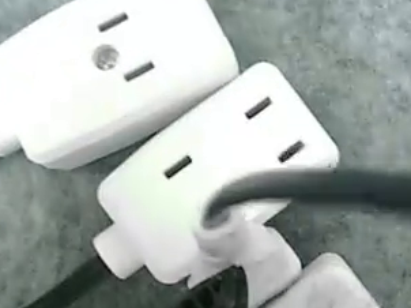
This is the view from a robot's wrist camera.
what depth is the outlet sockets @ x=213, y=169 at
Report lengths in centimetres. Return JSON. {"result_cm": 13.4}
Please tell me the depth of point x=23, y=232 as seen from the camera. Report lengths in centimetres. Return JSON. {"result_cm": 15.0}
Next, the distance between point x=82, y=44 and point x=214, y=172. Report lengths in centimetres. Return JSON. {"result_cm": 3.8}
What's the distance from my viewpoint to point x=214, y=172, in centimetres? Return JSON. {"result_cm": 13.4}
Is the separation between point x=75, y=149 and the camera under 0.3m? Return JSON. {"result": true}
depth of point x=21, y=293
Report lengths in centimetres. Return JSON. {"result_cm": 14.8}
